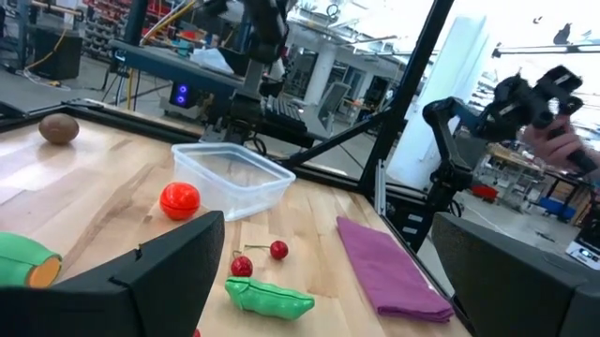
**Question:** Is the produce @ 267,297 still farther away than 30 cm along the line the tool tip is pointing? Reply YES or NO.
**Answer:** NO.

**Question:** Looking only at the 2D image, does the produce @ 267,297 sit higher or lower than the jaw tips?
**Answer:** Lower.

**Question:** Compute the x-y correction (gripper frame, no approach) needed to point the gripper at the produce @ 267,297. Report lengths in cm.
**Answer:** 4.7 cm left, 17.6 cm down.

